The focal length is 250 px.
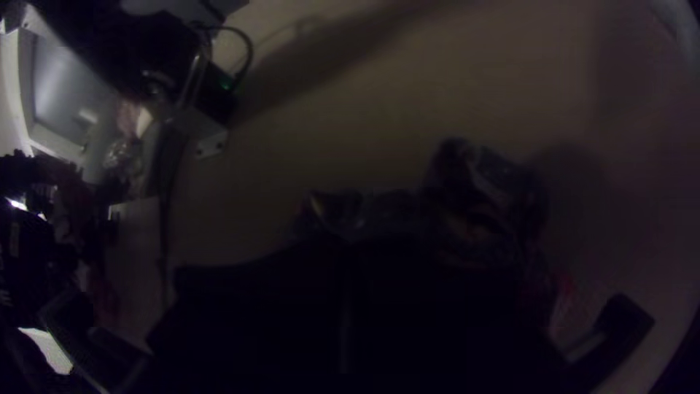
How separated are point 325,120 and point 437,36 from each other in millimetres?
127

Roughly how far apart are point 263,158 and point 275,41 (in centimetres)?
16.3

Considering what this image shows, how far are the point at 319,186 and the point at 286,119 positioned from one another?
3.05 inches

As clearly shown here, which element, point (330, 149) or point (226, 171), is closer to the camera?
point (330, 149)

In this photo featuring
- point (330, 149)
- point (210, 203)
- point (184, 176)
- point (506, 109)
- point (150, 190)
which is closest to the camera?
point (506, 109)

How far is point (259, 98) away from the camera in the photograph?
0.820ft

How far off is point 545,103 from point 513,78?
0.107ft

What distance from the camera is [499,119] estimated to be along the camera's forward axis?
0.154 metres

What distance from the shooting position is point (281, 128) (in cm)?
22.3

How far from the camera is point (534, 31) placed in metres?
0.160

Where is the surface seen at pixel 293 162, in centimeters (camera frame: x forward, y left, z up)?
(20.5, 4.8, 0.4)

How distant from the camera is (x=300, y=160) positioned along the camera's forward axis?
0.203 m

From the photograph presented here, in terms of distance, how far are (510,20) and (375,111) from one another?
0.545ft

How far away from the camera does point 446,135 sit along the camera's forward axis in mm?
165

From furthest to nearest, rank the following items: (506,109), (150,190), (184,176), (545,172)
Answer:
(150,190), (184,176), (506,109), (545,172)

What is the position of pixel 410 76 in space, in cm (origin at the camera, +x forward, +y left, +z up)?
(19.1, -4.9, 7.4)

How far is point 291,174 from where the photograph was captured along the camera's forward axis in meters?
0.202

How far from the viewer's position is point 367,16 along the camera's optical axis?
0.770 feet

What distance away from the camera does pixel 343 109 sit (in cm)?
20.4

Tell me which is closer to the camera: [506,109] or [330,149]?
[506,109]

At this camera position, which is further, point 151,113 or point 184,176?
point 184,176

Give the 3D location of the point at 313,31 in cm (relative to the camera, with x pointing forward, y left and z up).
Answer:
(25.7, 4.3, 15.7)

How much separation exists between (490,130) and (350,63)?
0.447 feet
